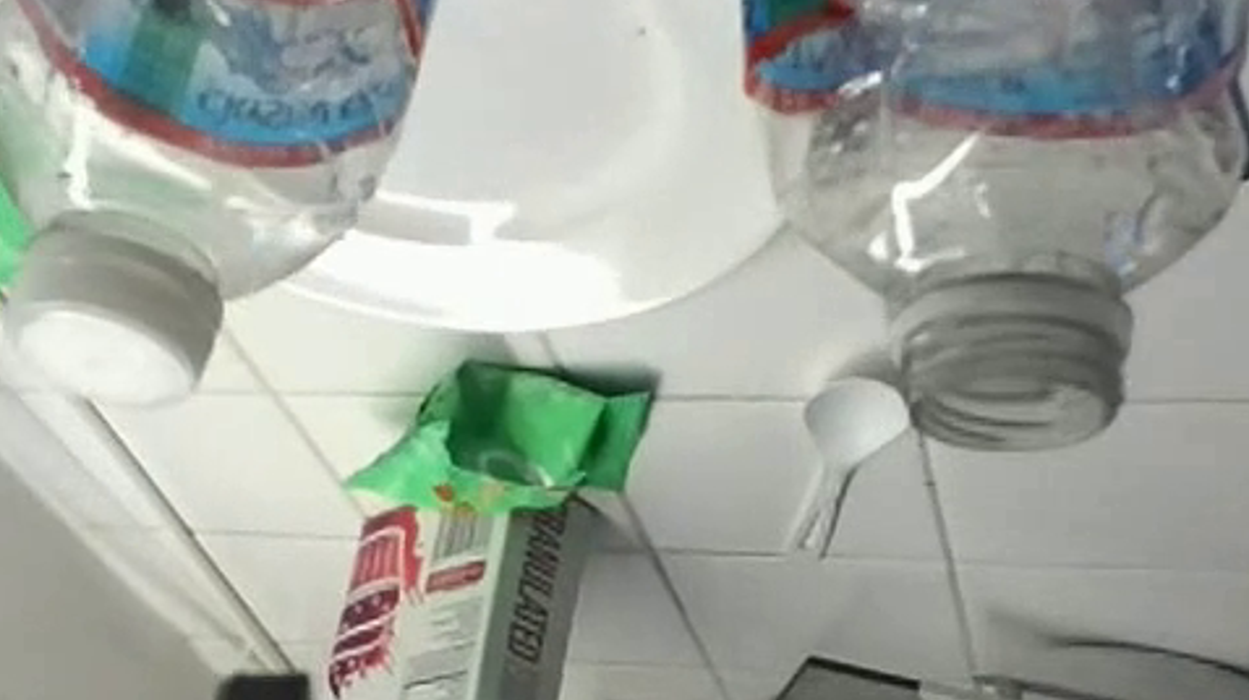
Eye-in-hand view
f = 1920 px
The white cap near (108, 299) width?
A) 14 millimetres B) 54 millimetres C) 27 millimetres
C)
